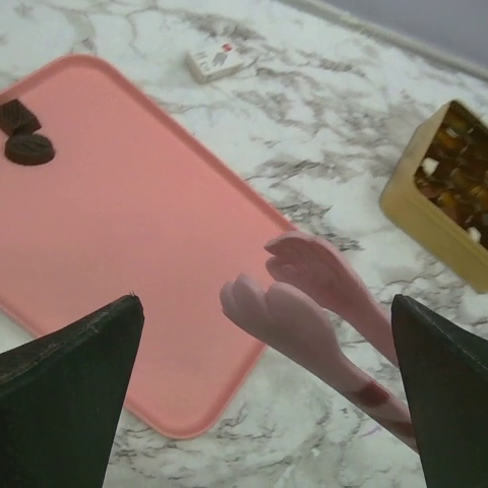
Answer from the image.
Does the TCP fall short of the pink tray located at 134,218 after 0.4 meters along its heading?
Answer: No.
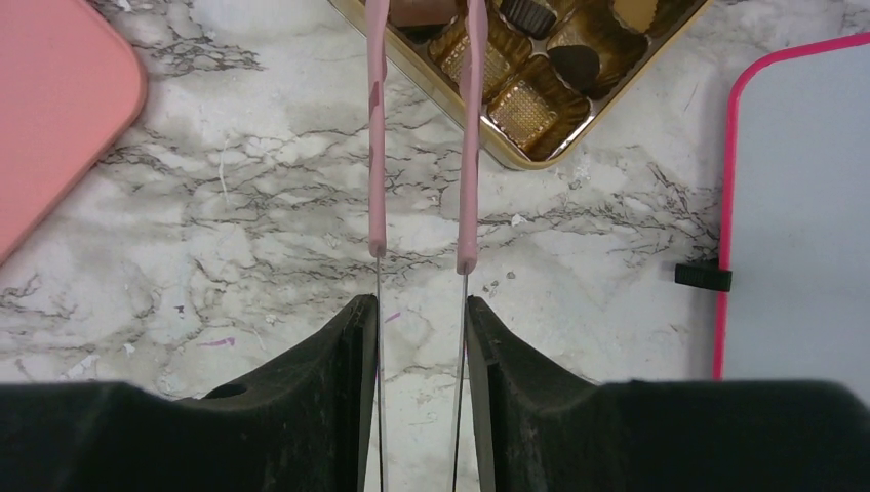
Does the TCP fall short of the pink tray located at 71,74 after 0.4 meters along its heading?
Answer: No.
